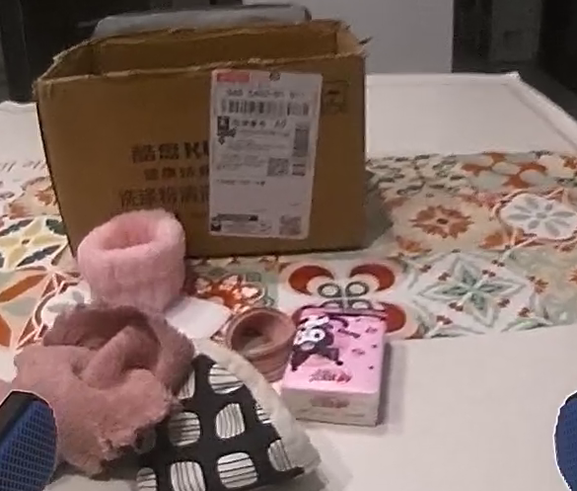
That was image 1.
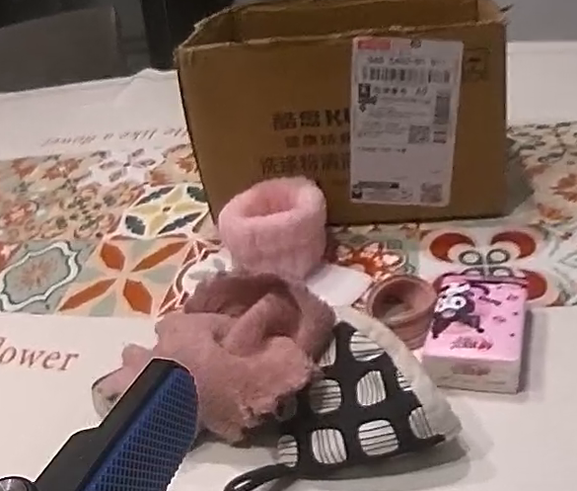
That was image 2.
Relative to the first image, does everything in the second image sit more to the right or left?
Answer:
Right.
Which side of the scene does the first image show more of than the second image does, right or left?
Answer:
Right.
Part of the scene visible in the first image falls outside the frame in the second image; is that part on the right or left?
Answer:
Right.
